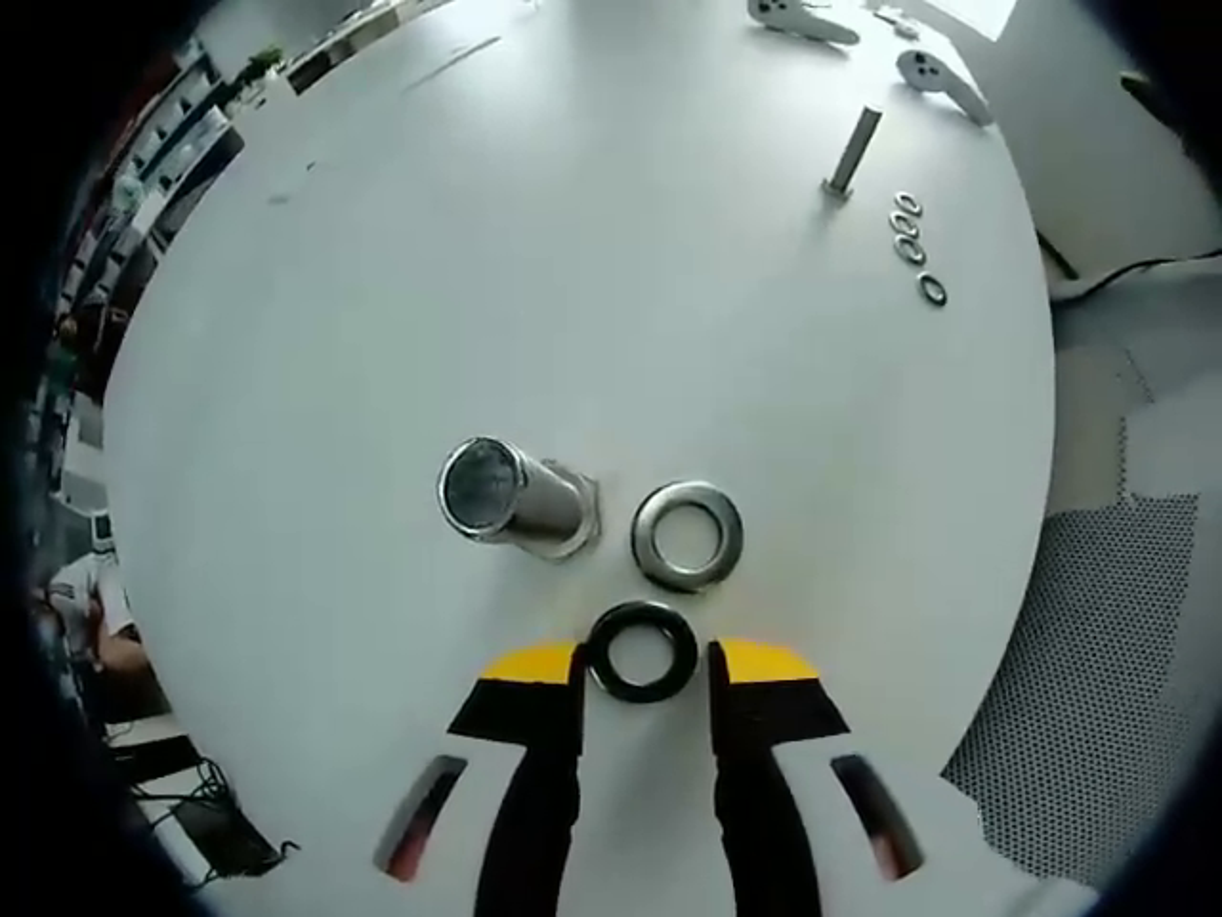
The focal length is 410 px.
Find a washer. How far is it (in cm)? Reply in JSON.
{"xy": [676, 495], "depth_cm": 13.3}
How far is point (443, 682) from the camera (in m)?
0.121
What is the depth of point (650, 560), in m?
0.128
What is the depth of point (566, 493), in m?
0.100
